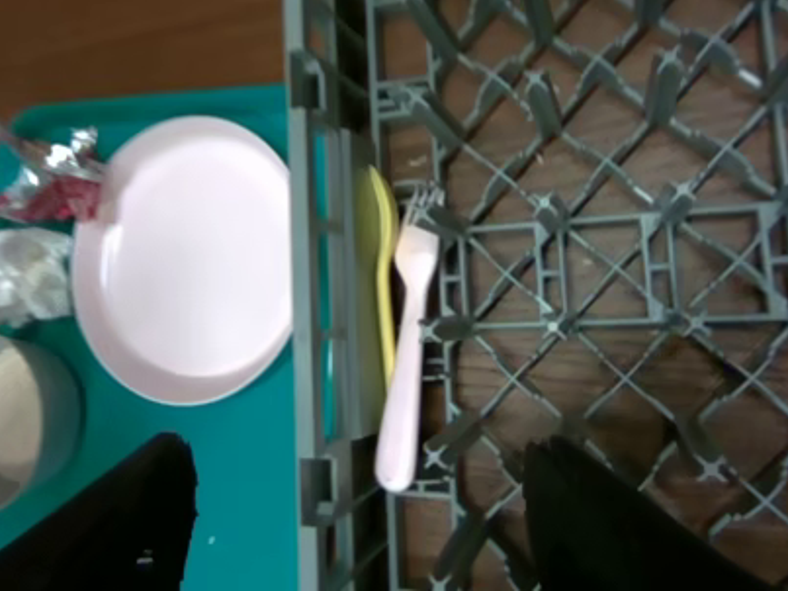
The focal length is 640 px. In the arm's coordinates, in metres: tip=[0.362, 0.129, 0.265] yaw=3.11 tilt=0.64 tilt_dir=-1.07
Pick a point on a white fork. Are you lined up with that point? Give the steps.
White fork: pixel (407, 357)
Where the gripper would land if lowered straight down: (533, 354)
Error right in the picture ≈ -0.062 m
Error up in the picture ≈ -0.002 m
Picture right, in the arm's axes = (cos(yaw), sin(yaw)) = (cos(3.11), sin(3.11)) = (-1.000, 0.032)
Picture up, in the arm's axes = (-sin(yaw), cos(yaw)) = (-0.032, -1.000)
Move = error right * picture right + error up * picture up = -0.062 * (-1.000, 0.032) + (-0.002) * (-0.032, -1.000) = (0.062, 0.000) m
Goal = tip + move = (0.362, 0.129) + (0.062, 0.000) = (0.424, 0.129) m
Length of the move = sqrt(0.062^2 + 0.000^2) = 0.062 m
Lined up (within 0.02 m)? 0.062 >= 0.02, so no
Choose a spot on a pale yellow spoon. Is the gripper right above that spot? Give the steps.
Pale yellow spoon: pixel (382, 269)
Where the gripper would land if lowered straight down: (533, 354)
Error right in the picture ≈ -0.076 m
Error up in the picture ≈ 0.045 m
Picture right, in the arm's axes = (cos(yaw), sin(yaw)) = (cos(3.11), sin(3.11)) = (-1.000, 0.032)
Picture up, in the arm's axes = (-sin(yaw), cos(yaw)) = (-0.032, -1.000)
Move = error right * picture right + error up * picture up = -0.076 * (-1.000, 0.032) + 0.045 * (-0.032, -1.000) = (0.075, -0.047) m
Goal = tip + move = (0.362, 0.129) + (0.075, -0.047) = (0.437, 0.082) m
Length of the move = sqrt(0.075^2 + (-0.047)^2) = 0.089 m
Lined up (within 0.02 m)? 0.089 >= 0.02, so no
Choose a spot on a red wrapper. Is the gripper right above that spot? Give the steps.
Red wrapper: pixel (53, 181)
Where the gripper would land if lowered straight down: (533, 354)
Error right in the picture ≈ -0.310 m
Error up in the picture ≈ 0.107 m
Picture right, in the arm's axes = (cos(yaw), sin(yaw)) = (cos(3.11), sin(3.11)) = (-1.000, 0.032)
Picture up, in the arm's axes = (-sin(yaw), cos(yaw)) = (-0.032, -1.000)
Move = error right * picture right + error up * picture up = -0.310 * (-1.000, 0.032) + 0.107 * (-0.032, -1.000) = (0.307, -0.117) m
Goal = tip + move = (0.362, 0.129) + (0.307, -0.117) = (0.669, 0.012) m
Length of the move = sqrt(0.307^2 + (-0.117)^2) = 0.329 m
Lined up (within 0.02 m)? 0.329 >= 0.02, so no
